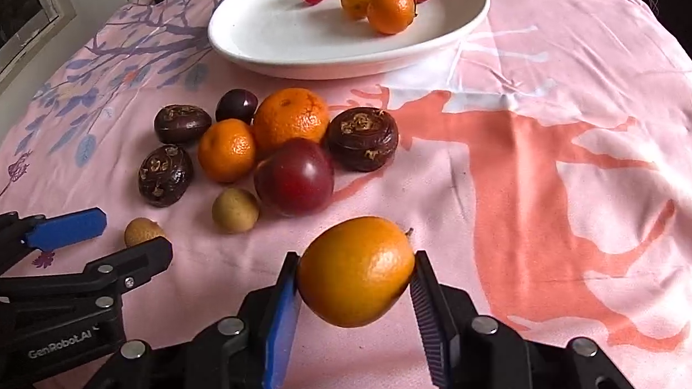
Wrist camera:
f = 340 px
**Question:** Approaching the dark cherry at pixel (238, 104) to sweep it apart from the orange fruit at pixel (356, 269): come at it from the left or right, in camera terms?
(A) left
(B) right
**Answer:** B

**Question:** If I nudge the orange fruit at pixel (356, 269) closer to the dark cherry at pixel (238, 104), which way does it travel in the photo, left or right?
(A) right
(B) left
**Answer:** B

